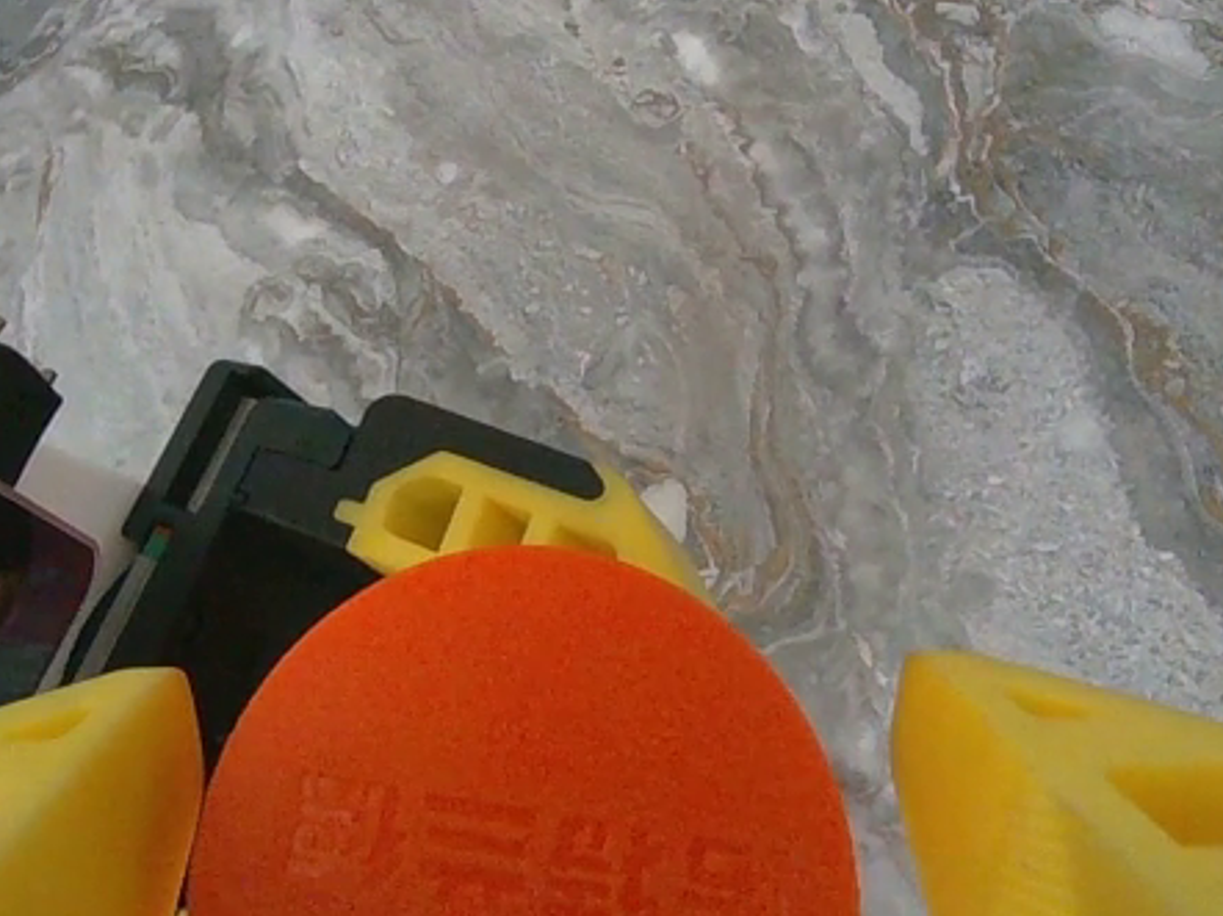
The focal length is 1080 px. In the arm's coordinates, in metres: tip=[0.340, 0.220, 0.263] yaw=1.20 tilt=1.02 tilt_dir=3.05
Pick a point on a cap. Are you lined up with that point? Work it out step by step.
Cap: at (524, 773)
Spot straight below the gripper: (544, 712)
Error right in the image ≈ 0.004 m
Error up in the image ≈ -0.006 m
Image right, in the arm's axes = (cos(yaw), sin(yaw)) = (cos(1.20), sin(1.20)) = (0.362, 0.932)
Image up, in the arm's axes = (-sin(yaw), cos(yaw)) = (-0.932, 0.362)
Move = error right * image right + error up * image up = 0.004 * (0.362, 0.932) + (-0.006) * (-0.932, 0.362) = (0.007, 0.002) m
Goal = tip + move = (0.340, 0.220) + (0.007, 0.002) = (0.347, 0.222) m
Length of the move = sqrt(0.007^2 + 0.002^2) = 0.007 m
Lined up (within 0.02 m)? 0.007 < 0.02, so yes
